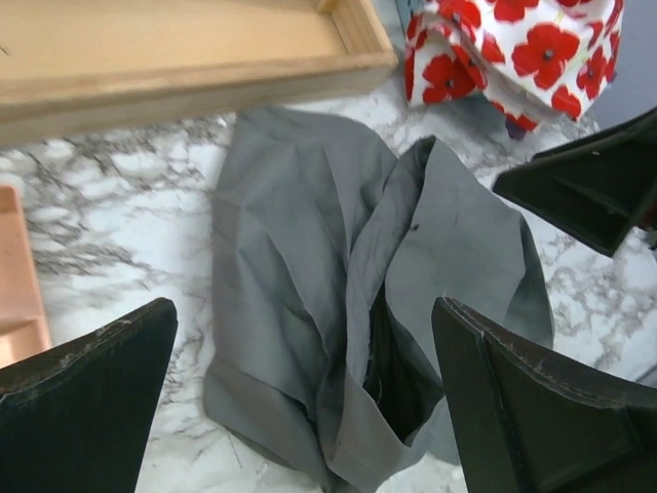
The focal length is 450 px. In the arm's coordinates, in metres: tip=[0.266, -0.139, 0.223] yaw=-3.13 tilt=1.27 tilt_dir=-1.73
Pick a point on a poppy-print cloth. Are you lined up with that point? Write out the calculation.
Poppy-print cloth: pixel (520, 50)
Spot straight below the gripper: (180, 367)
Gap right in the picture ≈ 0.276 m
Gap up in the picture ≈ 0.308 m
Picture right, in the arm's axes = (cos(yaw), sin(yaw)) = (cos(-3.13), sin(-3.13)) = (-1.000, -0.012)
Picture up, in the arm's axes = (-sin(yaw), cos(yaw)) = (0.012, -1.000)
Move = gap right * picture right + gap up * picture up = 0.276 * (-1.000, -0.012) + 0.308 * (0.012, -1.000) = (-0.272, -0.311) m
New position = tip + move = (0.266, -0.139) + (-0.272, -0.311) = (-0.006, -0.450) m
Length of the move = sqrt((-0.272)^2 + (-0.311)^2) = 0.413 m
Lined up (within 0.02 m)? 0.413 >= 0.02, so no
